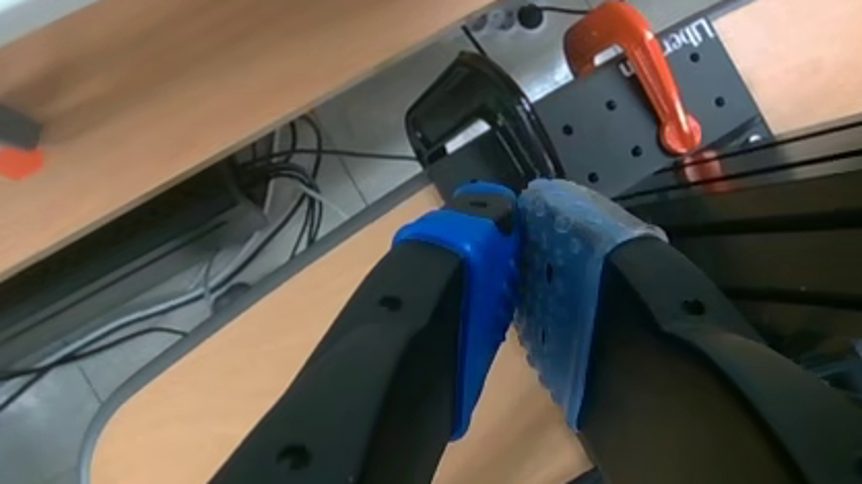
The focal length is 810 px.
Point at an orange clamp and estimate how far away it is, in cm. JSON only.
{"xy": [640, 66], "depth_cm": 45.7}
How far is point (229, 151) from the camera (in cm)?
46.0
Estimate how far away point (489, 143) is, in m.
0.457
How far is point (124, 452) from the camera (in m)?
0.418
